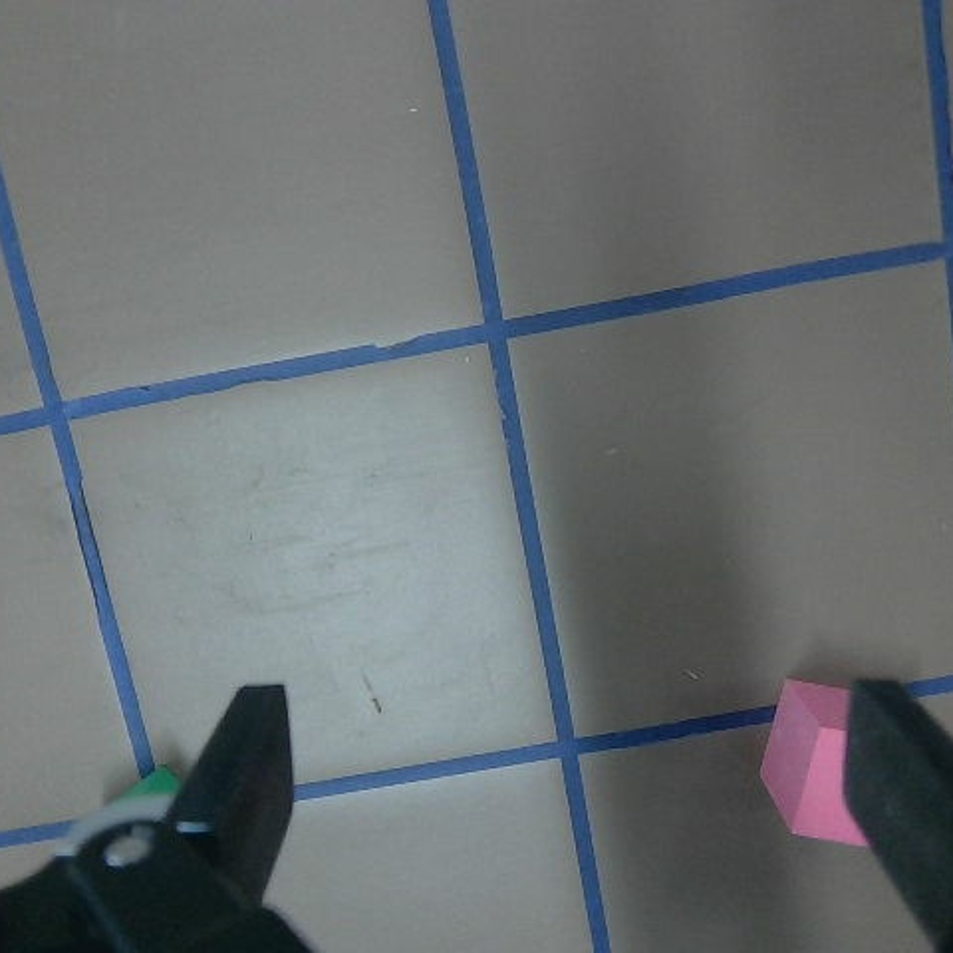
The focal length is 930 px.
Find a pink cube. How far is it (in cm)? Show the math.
Position in the image: (805, 759)
Edge pixels: (799, 682), (817, 836)
Span in pixels = √((817 − 799)² + (836 − 682)²) = 155 px
Real span ≈ 7.9 cm
Depth = focal length × real span ÷ span in pixels = 930 × 7.9 ÷ 155 = 47.4 cm
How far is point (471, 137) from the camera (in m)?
0.461
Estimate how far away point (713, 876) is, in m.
0.537
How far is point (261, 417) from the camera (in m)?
0.488
